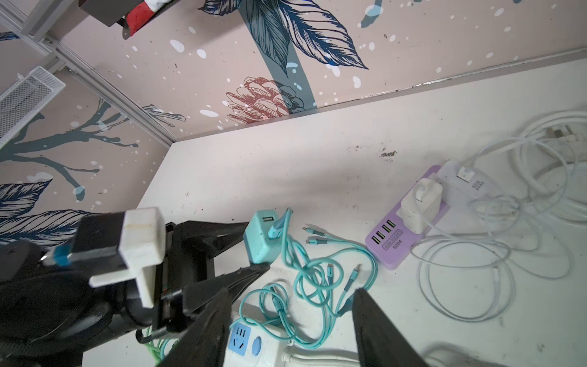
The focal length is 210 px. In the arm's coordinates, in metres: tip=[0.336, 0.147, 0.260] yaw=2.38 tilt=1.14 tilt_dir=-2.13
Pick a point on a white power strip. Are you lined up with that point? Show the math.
White power strip: pixel (254, 346)
Where the gripper would land if lowered vertically: (364, 324)
Error right in the picture ≈ -0.155 m
Error up in the picture ≈ -0.021 m
Picture right, in the arm's axes = (cos(yaw), sin(yaw)) = (cos(2.38), sin(2.38)) = (-0.724, 0.690)
Picture up, in the arm's axes = (-sin(yaw), cos(yaw)) = (-0.690, -0.724)
Move = error right × picture right + error up × picture up = -0.155 × (-0.724, 0.690) + (-0.021) × (-0.690, -0.724) = (0.127, -0.092) m
New position = tip + move = (0.336, 0.147) + (0.127, -0.092) = (0.463, 0.055) m
Distance to move = √(0.127² + (-0.092)²) = 0.157 m
Lined up (within 0.02 m)? 0.157 ≥ 0.02, so no
